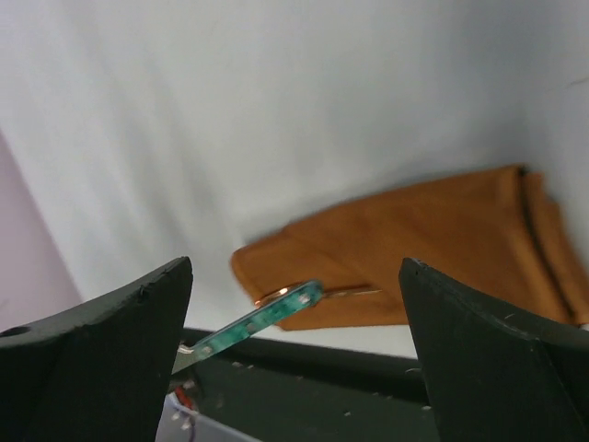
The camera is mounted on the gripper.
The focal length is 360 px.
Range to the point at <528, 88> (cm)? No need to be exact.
Seen from the camera, the point at <528, 88> lies at a depth of 17 cm.
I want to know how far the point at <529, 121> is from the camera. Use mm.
The point at <529, 121> has a depth from the camera of 174 mm.
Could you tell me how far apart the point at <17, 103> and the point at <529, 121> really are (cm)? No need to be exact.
Measured in 3D, the distance from the point at <17, 103> to the point at <529, 121> is 70 cm.
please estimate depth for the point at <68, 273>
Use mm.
From where the picture was taken, the point at <68, 273> is about 749 mm away.
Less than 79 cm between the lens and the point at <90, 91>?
yes
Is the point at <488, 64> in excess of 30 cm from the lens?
no
